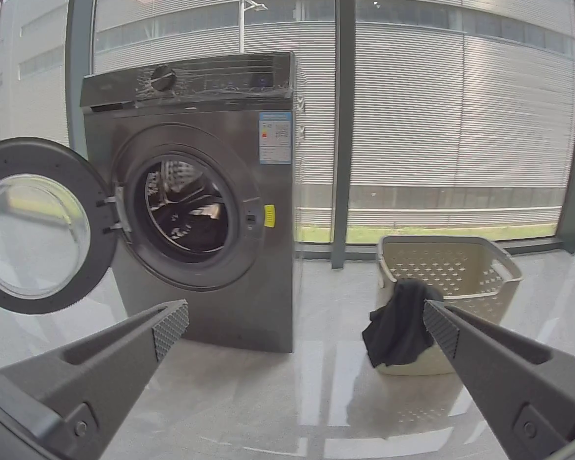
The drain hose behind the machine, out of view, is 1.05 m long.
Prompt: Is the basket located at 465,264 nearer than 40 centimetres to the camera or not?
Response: No.

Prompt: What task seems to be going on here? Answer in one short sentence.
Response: Laundry seems to be being moved between a basket and a washing machine.

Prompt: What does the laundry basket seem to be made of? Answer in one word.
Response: Plastic

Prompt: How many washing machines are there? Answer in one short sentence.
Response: There is one washing machine.

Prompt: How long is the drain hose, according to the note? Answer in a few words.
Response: 1.05 m long

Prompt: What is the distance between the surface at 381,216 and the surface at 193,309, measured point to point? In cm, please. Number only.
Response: 92.7

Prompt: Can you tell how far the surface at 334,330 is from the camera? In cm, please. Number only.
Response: 87.9

